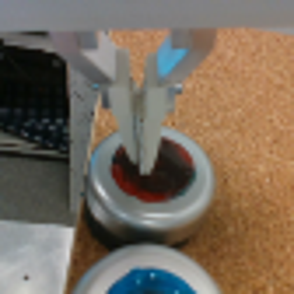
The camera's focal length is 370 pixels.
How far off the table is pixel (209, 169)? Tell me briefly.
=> Relative to the table, the height of pixel (209, 169) is 3.5 cm.
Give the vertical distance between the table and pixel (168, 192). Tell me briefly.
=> Pixel (168, 192) is 3.9 cm above the table.
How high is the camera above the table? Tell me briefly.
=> The lens's height over the table is 18.8 cm.
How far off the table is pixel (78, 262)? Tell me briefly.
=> Relative to the table, the height of pixel (78, 262) is 0.0 cm.
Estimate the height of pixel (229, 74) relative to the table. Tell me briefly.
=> Relative to the table, the height of pixel (229, 74) is 0.0 cm.
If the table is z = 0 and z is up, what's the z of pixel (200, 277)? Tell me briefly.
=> Measured up from the table, pixel (200, 277) is at 3.8 cm.
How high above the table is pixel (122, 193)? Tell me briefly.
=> Relative to the table, the height of pixel (122, 193) is 3.7 cm.
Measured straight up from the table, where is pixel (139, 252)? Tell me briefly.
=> Relative to the table, the height of pixel (139, 252) is 4.0 cm.
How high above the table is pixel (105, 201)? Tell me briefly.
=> Pixel (105, 201) is 3.3 cm above the table.
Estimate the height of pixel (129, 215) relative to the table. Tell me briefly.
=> Relative to the table, the height of pixel (129, 215) is 3.5 cm.
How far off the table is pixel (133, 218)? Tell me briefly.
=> Relative to the table, the height of pixel (133, 218) is 3.4 cm.
